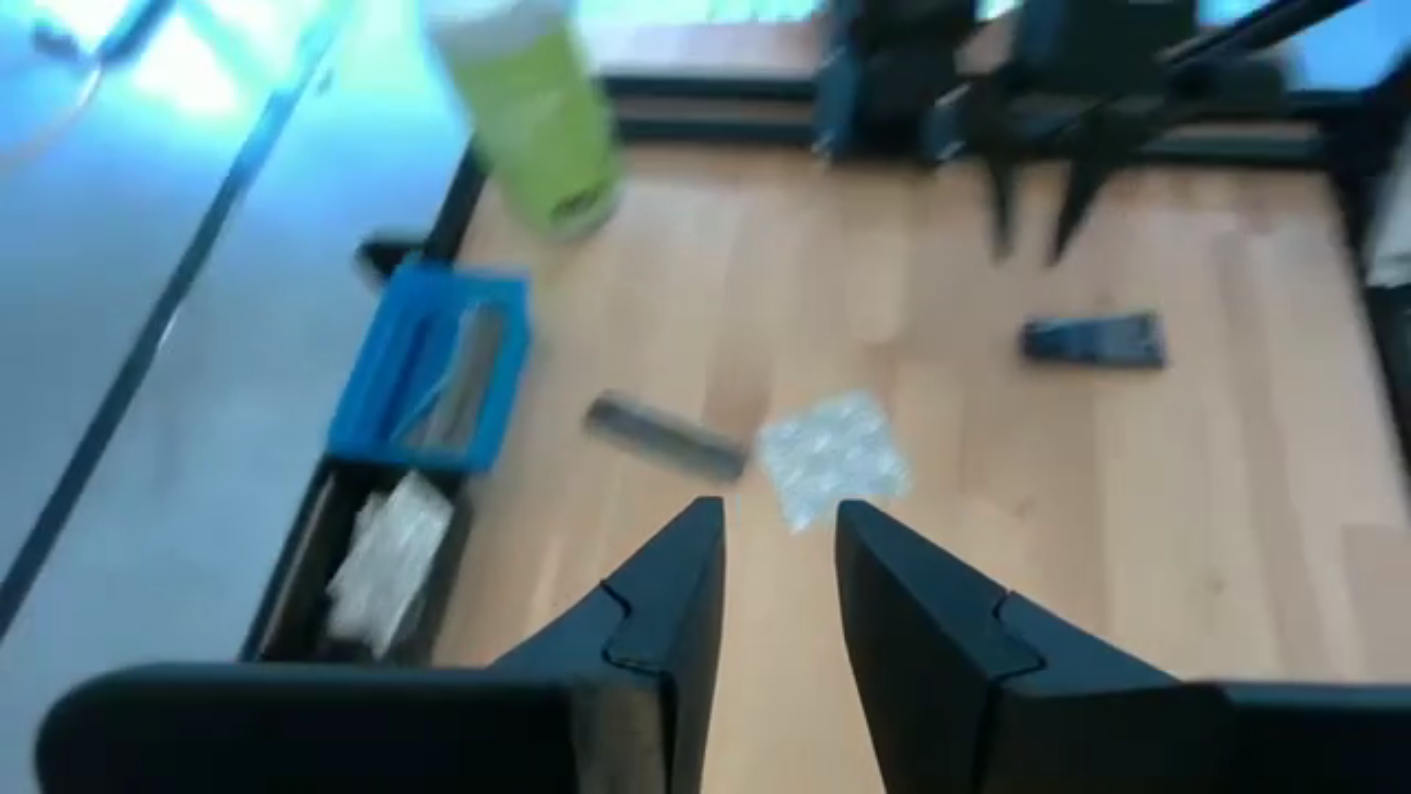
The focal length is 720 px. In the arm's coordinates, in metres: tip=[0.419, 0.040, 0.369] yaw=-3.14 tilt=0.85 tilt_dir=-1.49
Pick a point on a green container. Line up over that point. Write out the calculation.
Green container: at (508, 45)
Going straight down, the gripper lands at: (785, 725)
Error right in the picture: about -0.159 m
Error up in the picture: about 0.384 m
Picture right, in the arm's axes = (cos(yaw), sin(yaw)) = (cos(-3.14), sin(-3.14)) = (-1.000, -0.002)
Picture up, in the arm's axes = (-sin(yaw), cos(yaw)) = (0.002, -1.000)
Move = error right * picture right + error up * picture up = -0.159 * (-1.000, -0.002) + 0.384 * (0.002, -1.000) = (0.160, -0.384) m
Target = tip + move = (0.419, 0.040) + (0.160, -0.384) = (0.579, -0.344) m
Distance to move = sqrt(0.160^2 + (-0.384)^2) = 0.416 m
Lined up already (within 0.02 m)? 0.416 >= 0.02, so no
